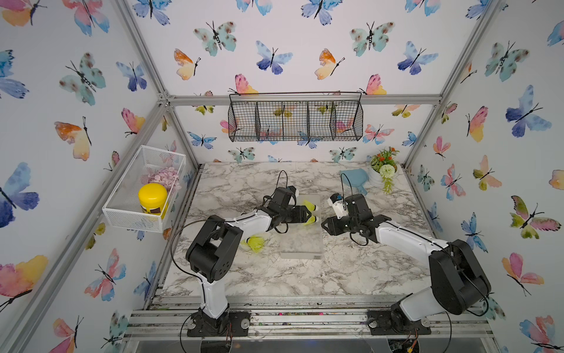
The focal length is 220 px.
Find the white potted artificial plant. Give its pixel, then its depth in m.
(384, 166), 1.015 m
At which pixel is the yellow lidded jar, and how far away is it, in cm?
(153, 197), 64.1 cm
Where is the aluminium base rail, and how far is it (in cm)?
(278, 316), 78.1 cm
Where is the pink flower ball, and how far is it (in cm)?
(169, 177), 70.5 cm
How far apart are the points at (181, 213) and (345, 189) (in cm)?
83.5
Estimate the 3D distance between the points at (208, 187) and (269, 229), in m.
0.579
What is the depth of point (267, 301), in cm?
82.1
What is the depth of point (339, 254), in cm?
91.4
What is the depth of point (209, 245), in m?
0.527
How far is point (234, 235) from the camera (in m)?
0.504
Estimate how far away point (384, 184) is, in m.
1.029
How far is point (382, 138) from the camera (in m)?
1.139
